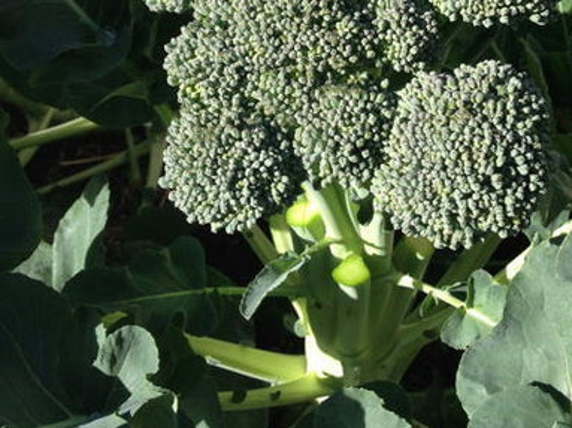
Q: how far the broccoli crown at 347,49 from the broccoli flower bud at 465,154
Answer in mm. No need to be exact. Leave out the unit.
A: 58
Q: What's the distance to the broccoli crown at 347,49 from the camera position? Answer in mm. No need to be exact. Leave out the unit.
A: 570
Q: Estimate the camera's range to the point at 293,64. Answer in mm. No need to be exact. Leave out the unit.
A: 575
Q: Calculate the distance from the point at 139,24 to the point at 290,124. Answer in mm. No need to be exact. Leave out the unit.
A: 108
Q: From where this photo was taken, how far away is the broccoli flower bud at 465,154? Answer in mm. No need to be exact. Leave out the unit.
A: 549
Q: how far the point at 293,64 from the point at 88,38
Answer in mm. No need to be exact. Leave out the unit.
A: 115
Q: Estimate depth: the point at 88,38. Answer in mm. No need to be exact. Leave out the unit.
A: 649
